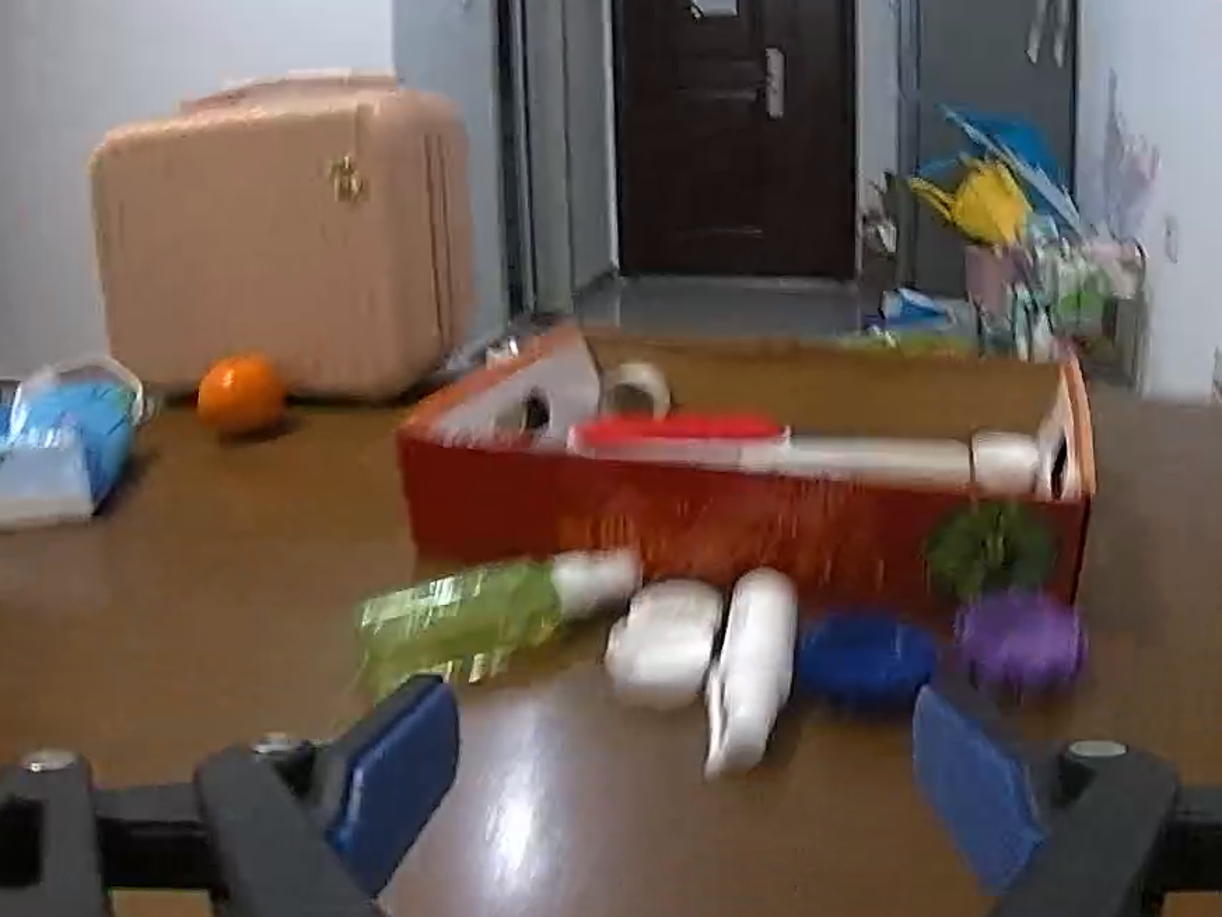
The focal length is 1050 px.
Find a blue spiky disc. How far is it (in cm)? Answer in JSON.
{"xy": [868, 654], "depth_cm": 38.1}
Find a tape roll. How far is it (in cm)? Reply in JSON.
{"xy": [633, 387], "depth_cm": 68.2}
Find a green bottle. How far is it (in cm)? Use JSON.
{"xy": [478, 611], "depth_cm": 42.2}
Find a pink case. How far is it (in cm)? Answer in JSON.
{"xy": [280, 231], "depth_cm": 72.9}
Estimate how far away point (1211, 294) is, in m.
1.623
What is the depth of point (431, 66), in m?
3.062
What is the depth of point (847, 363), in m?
0.652
